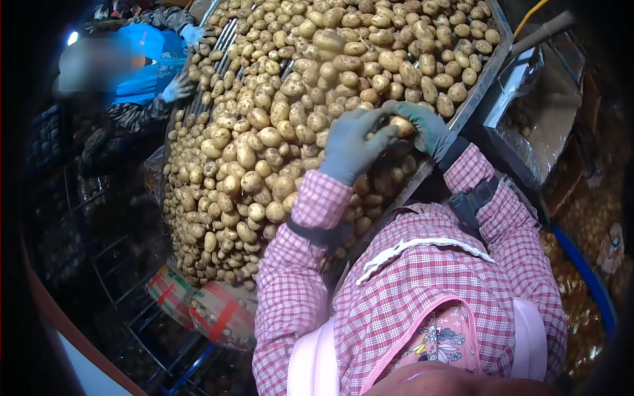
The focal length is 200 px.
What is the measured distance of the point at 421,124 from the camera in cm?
30.8

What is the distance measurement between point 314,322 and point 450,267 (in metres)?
0.185

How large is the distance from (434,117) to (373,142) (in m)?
0.133

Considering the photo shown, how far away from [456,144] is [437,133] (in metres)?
0.040

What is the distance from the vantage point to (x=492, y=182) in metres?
0.268

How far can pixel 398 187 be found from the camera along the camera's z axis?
1.575 ft

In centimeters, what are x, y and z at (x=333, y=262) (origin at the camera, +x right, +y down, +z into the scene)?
(1.8, 16.7, 63.5)

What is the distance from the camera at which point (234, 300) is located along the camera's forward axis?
77.5cm

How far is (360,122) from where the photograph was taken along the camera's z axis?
1.016 ft

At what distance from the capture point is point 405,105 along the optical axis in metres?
0.323

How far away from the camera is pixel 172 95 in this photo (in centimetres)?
54.5

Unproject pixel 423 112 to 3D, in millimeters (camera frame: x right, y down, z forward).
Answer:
(175, -179, 312)

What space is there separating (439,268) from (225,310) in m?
0.858

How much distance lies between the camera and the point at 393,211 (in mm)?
465

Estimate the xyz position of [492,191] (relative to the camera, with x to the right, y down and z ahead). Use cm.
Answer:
(28.8, -3.2, 26.8)

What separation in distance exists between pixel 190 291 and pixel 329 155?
118.6 centimetres

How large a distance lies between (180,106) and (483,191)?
1.133 metres

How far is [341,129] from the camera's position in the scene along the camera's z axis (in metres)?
0.319
